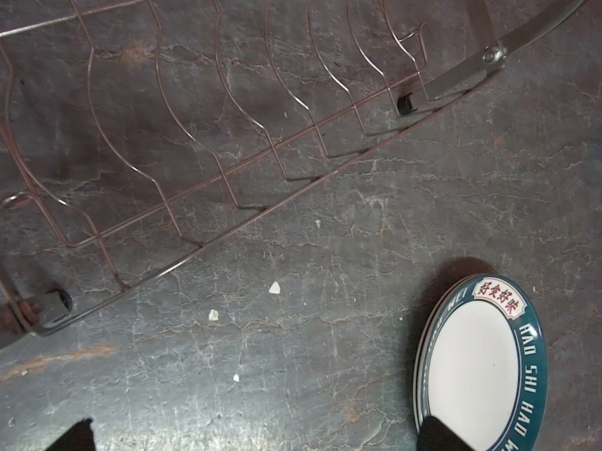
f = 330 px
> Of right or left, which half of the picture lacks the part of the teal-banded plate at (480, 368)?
left
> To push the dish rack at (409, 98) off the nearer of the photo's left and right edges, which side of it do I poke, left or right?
left
